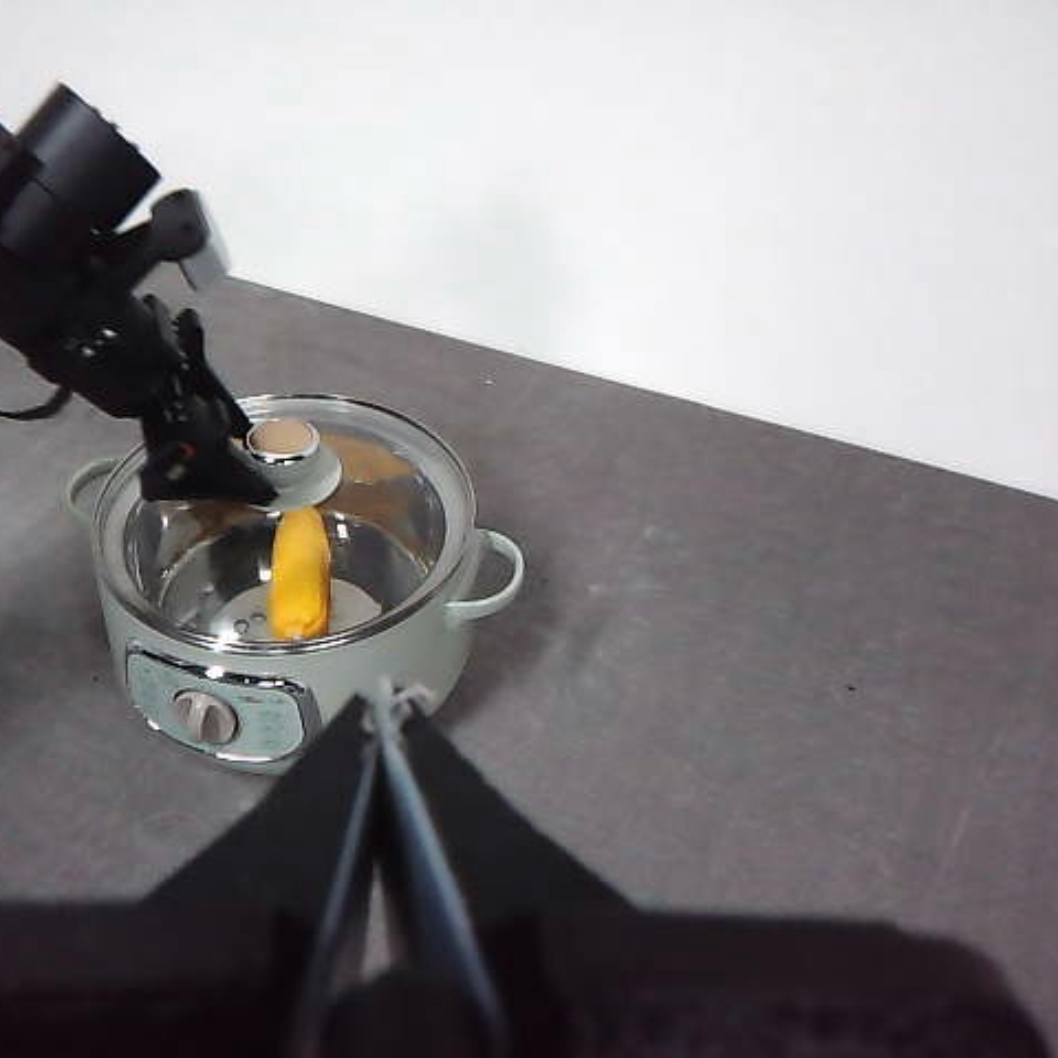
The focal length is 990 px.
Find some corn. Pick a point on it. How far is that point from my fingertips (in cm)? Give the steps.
Where the fingertips would meet: pixel (389, 717), depth ~ 13.4 cm
Corn: pixel (303, 574), depth ~ 63.9 cm
Forward = object depth - fingertip depth = 63.9 - 13.4 = 50.5 cm
Right of the fingertips ~ -5.6 cm
Down from the fingertips ~ 0.5 cm
Straight-line distance = sqrt(forward**2 + right**2 + down**2) = sqrt(50.5**2 + (-5.6)**2 + 0.5**2) = 50.8 cm
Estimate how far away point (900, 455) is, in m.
0.884
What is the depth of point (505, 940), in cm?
6.8
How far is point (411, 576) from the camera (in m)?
0.685
